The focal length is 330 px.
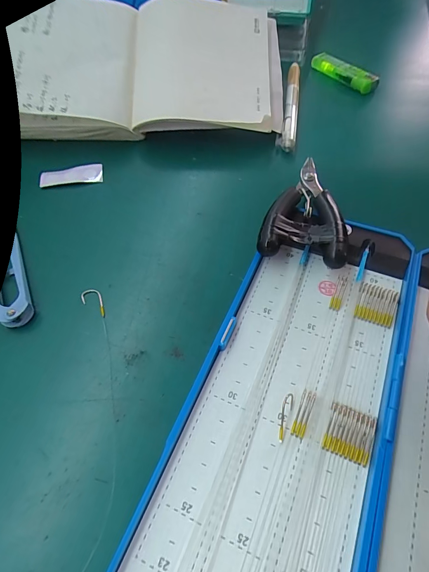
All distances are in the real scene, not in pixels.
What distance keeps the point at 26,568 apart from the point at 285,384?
0.133 m

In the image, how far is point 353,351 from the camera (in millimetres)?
172

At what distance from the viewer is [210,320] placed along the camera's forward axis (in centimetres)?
18.9

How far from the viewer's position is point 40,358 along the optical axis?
17.7 cm

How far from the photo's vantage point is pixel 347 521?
132 millimetres

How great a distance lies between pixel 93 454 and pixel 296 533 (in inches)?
3.71

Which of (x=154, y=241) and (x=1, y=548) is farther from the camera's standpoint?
(x=154, y=241)

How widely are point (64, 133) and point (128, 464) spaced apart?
256mm

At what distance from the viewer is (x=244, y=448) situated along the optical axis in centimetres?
14.9

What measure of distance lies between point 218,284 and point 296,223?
62 mm

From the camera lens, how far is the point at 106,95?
26.4 centimetres

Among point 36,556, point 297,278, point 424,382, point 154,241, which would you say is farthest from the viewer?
point 154,241

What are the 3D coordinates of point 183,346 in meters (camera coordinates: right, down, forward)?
(-0.017, 0.033, 0.181)

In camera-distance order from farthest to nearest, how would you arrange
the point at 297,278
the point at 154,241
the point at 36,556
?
1. the point at 154,241
2. the point at 297,278
3. the point at 36,556

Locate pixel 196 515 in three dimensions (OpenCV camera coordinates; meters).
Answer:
(-0.008, 0.096, 0.136)

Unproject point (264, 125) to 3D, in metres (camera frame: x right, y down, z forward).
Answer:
(0.040, -0.128, 0.260)

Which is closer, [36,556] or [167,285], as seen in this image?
[36,556]

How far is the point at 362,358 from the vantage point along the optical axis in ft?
0.555

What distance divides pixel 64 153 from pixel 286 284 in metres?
0.225

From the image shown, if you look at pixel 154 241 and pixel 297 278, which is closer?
pixel 297 278

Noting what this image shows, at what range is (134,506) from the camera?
0.140 m

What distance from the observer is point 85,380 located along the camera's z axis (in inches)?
6.74

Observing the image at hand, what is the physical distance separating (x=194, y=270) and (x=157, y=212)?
0.187 feet
